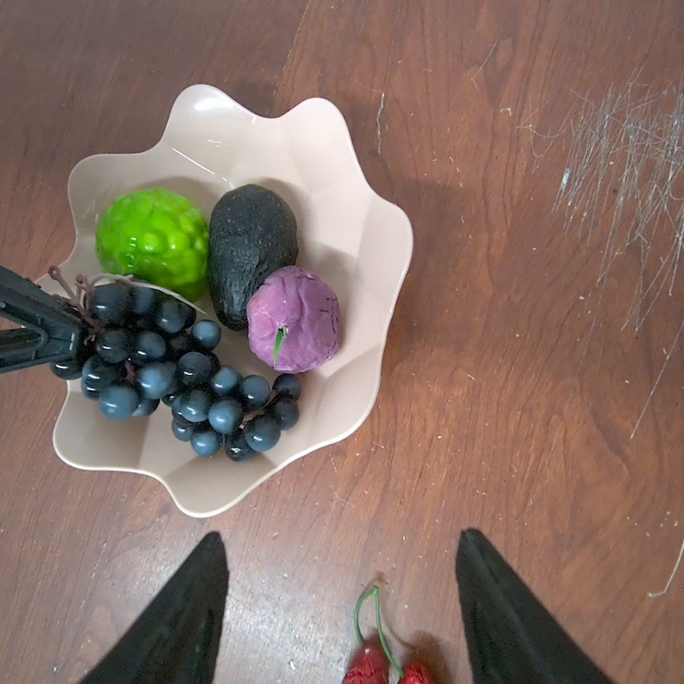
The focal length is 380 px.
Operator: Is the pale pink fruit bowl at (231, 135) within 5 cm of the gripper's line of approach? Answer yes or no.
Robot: no
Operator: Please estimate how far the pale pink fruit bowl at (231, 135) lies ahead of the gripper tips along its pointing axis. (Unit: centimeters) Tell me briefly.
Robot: 24.3 cm ahead.
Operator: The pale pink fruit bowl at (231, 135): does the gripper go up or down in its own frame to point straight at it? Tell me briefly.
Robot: Move up.
